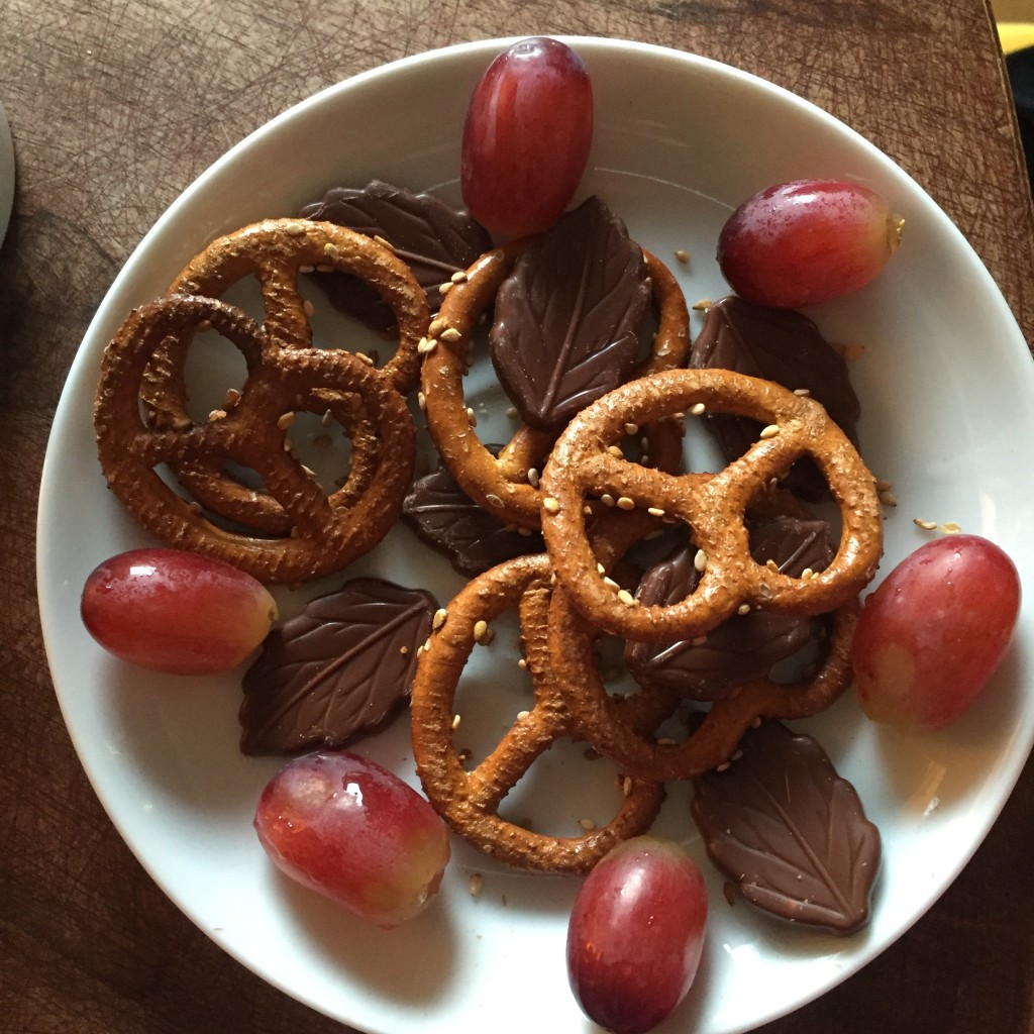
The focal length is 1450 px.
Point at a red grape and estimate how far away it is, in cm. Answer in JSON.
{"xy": [526, 137], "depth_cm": 20.3}
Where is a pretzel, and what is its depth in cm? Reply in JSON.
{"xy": [705, 503], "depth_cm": 19.8}
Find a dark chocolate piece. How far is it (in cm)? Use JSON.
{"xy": [570, 316], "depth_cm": 20.7}
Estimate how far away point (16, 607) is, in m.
0.225
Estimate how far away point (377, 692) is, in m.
0.211
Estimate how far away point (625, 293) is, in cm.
20.8
